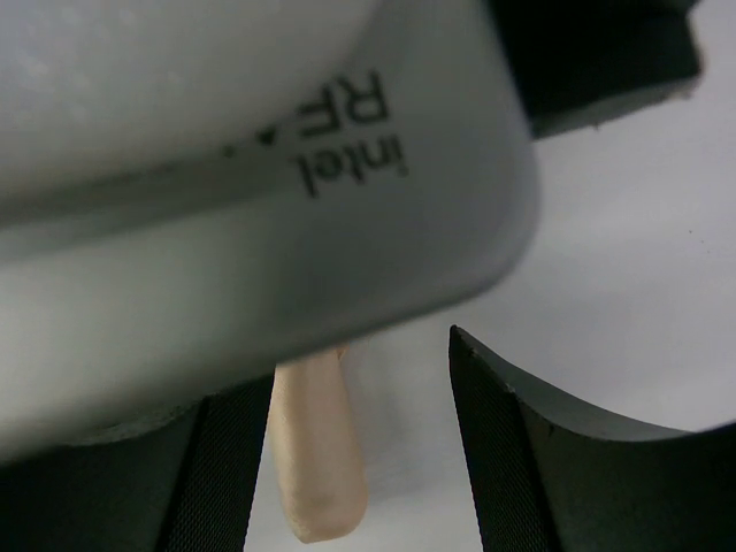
Find the depth of the surface at <458, 353>. I need it in mm. Answer: ~134 mm.
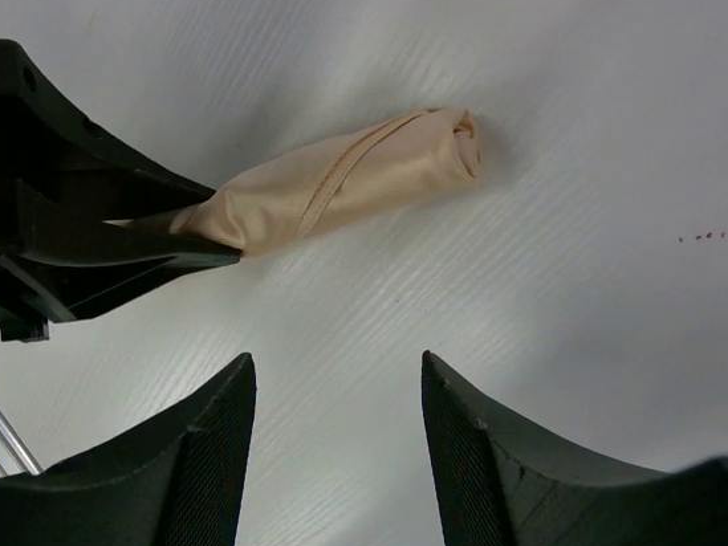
Find the depth of the surface at <545, 453>. I need it in mm. Answer: ~79 mm.
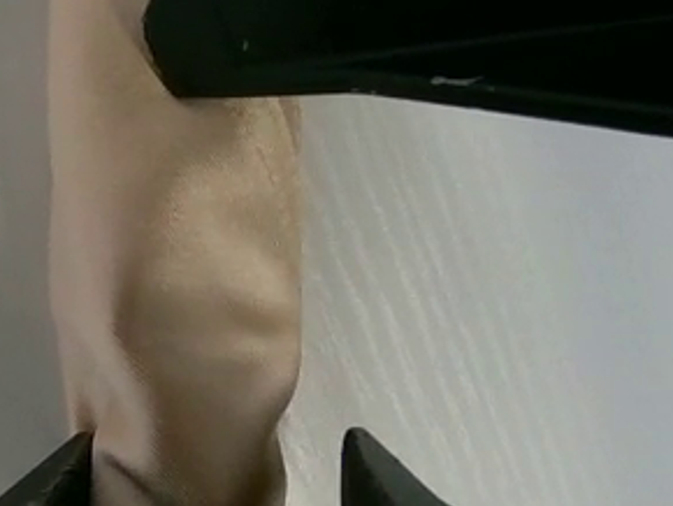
Find the depth of the surface at <233, 435>. I need it in mm. Answer: ~127 mm.
